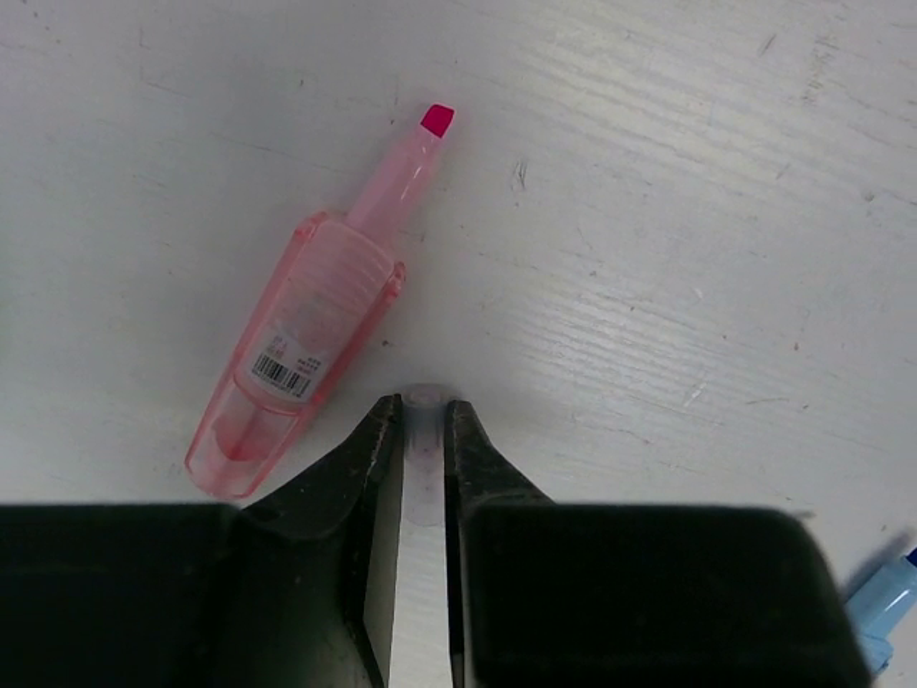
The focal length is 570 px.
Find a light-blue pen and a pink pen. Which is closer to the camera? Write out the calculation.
Light-blue pen: at (886, 595), depth ~ 16.5 cm
Pink pen: at (335, 283), depth ~ 12.8 cm
Comparison: 12.8 < 16.5
Answer: pink pen
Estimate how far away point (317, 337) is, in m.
0.132
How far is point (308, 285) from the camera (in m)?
0.128
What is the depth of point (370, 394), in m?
0.151
